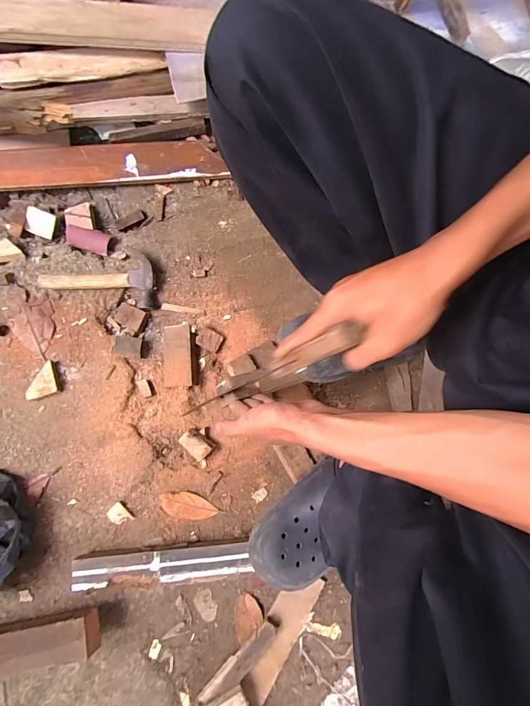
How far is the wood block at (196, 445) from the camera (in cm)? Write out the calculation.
Opposite edges: (184, 432), (208, 456)
Physical size ~ 6.3 cm
Size in the image = sqrt((208 - 184)**2 + (456 - 432)**2) = 34 px
Focal length ~ 350 px
Distance = focal length * physical size / size in the image = 350 * 6.3 / 34 = 64.9 cm
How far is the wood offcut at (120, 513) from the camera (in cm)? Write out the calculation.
Opposite edges: (117, 502), (133, 520)
Physical size ~ 4.3 cm
Size in the image = sqrt((133 - 117)**2 + (520 - 502)**2) = 24 px
Distance = focal length * physical size / size in the image = 350 * 4.3 / 24 = 62.7 cm
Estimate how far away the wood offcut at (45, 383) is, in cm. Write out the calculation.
Opposite edges: (47, 360), (46, 397)
Physical size ~ 6.7 cm
Size in the image = sqrt((47 - 46)**2 + (397 - 360)**2) = 37 px
Distance = focal length * physical size / size in the image = 350 * 6.7 / 37 = 63.4 cm
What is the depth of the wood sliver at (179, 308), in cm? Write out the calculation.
Opposite edges: (160, 306), (204, 313)
Physical size ~ 8.8 cm
Size in the image = sqrt((204 - 160)**2 + (313 - 306)**2) = 45 px
Distance = focal length * physical size / size in the image = 350 * 8.8 / 45 = 68.4 cm
